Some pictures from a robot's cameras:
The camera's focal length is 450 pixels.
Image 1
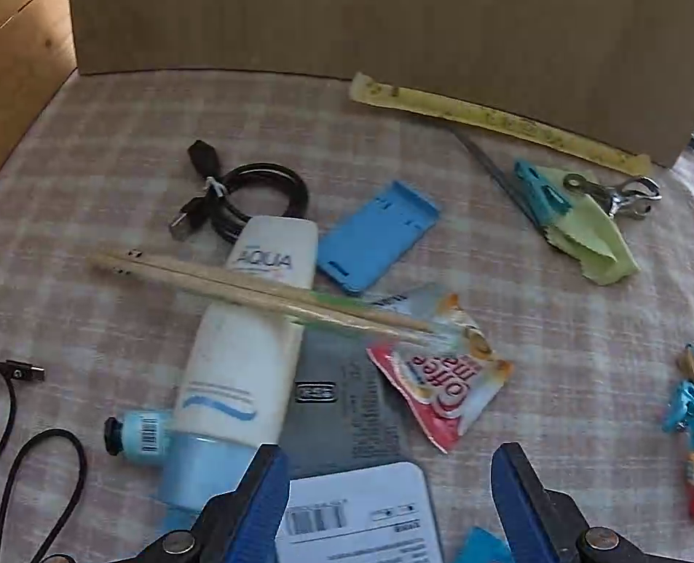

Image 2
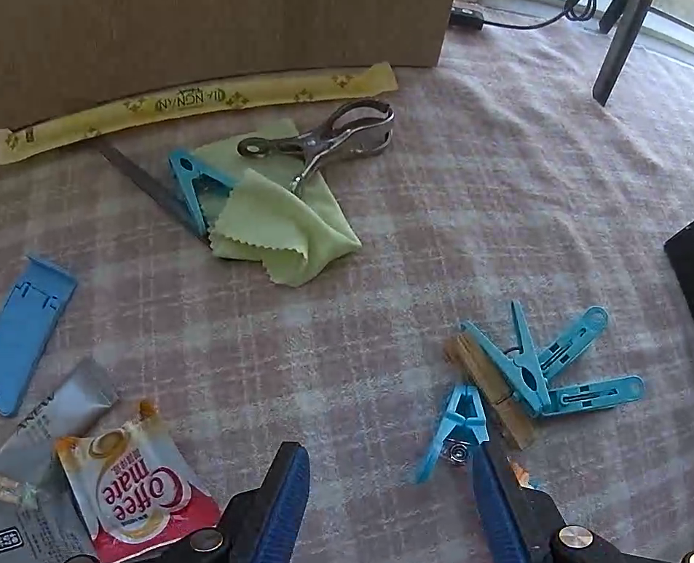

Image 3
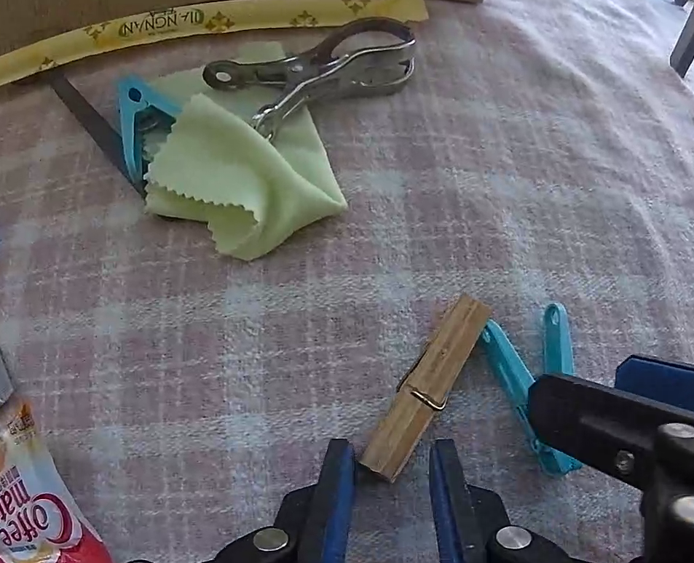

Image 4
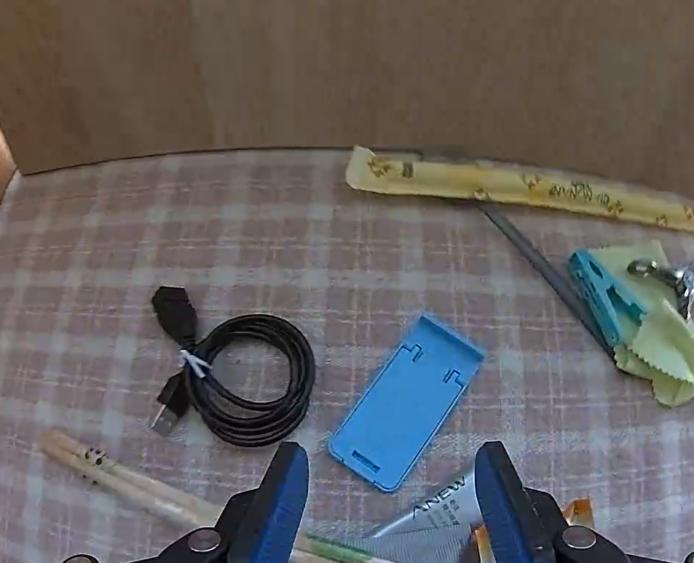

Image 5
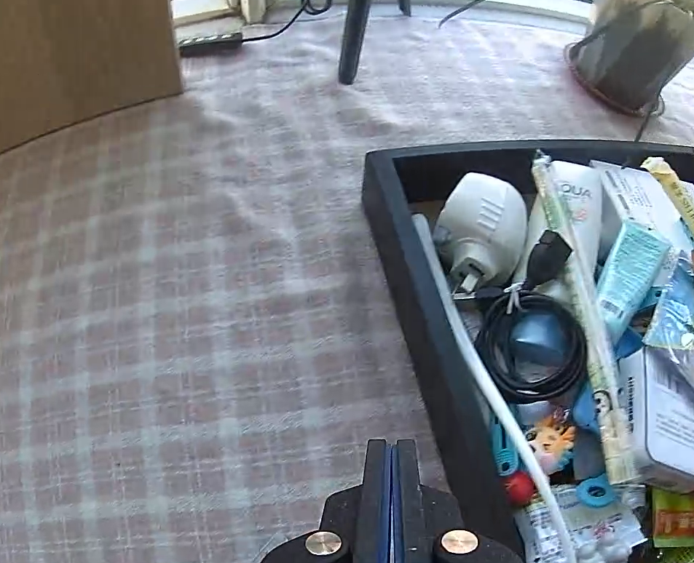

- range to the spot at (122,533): 190 mm.
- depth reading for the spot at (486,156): 284 mm.
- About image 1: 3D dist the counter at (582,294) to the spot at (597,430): 97 mm.
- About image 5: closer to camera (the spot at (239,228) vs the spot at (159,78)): The spot at (239,228).
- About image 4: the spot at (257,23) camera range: 194 mm.
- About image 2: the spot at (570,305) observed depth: 229 mm.
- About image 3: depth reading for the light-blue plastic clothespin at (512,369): 131 mm.
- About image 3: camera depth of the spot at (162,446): 127 mm.
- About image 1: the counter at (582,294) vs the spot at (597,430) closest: The spot at (597,430).
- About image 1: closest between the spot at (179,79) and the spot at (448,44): The spot at (448,44).
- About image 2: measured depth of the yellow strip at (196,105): 260 mm.
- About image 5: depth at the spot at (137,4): 278 mm.
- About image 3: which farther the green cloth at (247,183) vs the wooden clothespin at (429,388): The green cloth.
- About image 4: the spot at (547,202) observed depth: 238 mm.
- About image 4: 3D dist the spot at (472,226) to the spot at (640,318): 105 mm.
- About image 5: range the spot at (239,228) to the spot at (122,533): 189 mm.
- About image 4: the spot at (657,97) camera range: 197 mm.
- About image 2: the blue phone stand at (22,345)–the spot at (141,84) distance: 175 mm.
